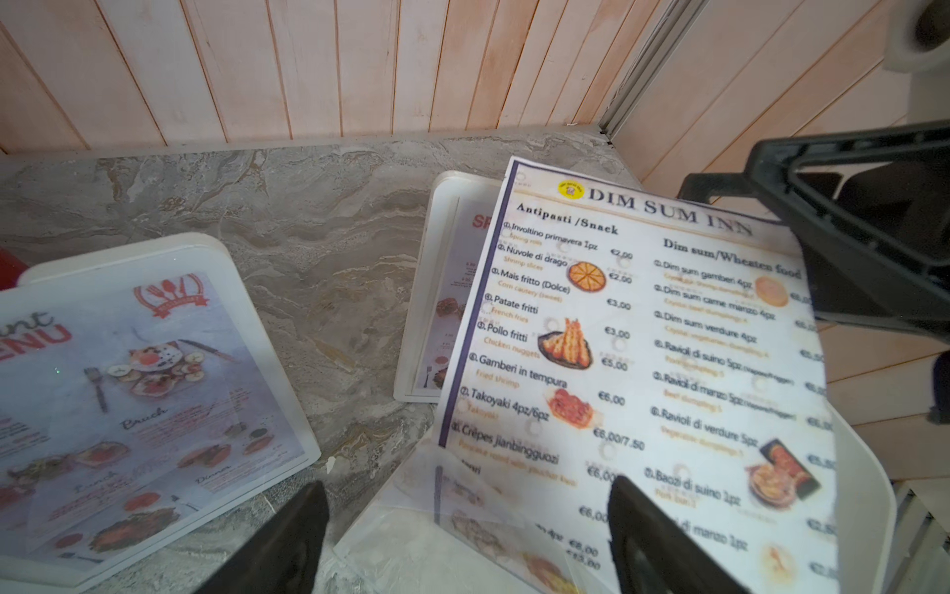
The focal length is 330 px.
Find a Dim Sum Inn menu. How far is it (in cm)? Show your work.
Position in the image: (638, 351)
Edges: (455, 347), (832, 440)
Span in the image = √((832 − 455)² + (440 − 347)²) = 388 px
True span ≈ 15.2 cm
Depth = focal length × true span ÷ span in the image = 330 × 15.2 ÷ 388 = 12.9 cm
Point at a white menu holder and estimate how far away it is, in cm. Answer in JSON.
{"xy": [463, 199], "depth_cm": 19.0}
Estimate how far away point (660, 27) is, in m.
0.566
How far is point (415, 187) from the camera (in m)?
0.456
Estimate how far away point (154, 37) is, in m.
0.318
